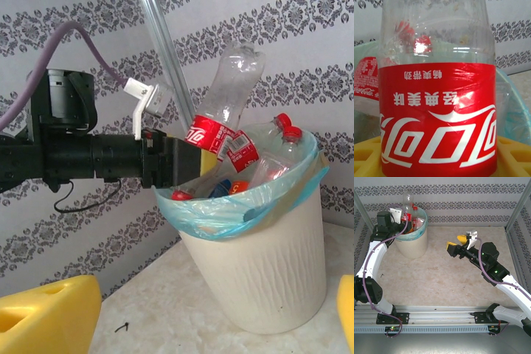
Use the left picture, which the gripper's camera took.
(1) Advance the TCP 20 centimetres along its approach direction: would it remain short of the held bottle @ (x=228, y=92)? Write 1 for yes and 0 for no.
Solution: 1
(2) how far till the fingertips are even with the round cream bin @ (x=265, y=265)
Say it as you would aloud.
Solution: twenty-six centimetres
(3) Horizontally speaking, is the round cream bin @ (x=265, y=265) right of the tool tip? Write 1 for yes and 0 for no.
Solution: 1
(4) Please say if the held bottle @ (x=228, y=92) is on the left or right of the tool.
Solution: right
